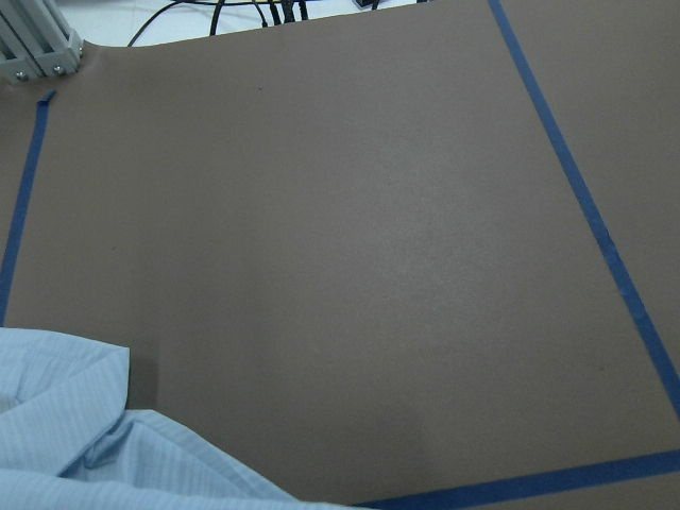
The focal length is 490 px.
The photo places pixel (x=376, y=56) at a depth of 420 millimeters.
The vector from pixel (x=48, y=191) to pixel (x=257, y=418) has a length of 242 millimeters.
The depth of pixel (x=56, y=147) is 394 millimeters.
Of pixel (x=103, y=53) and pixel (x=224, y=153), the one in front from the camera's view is pixel (x=224, y=153).
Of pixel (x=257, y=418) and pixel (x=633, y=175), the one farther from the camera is pixel (x=633, y=175).
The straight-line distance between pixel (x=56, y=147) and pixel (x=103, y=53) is 107 millimeters.
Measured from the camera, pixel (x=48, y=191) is 371 millimeters away.
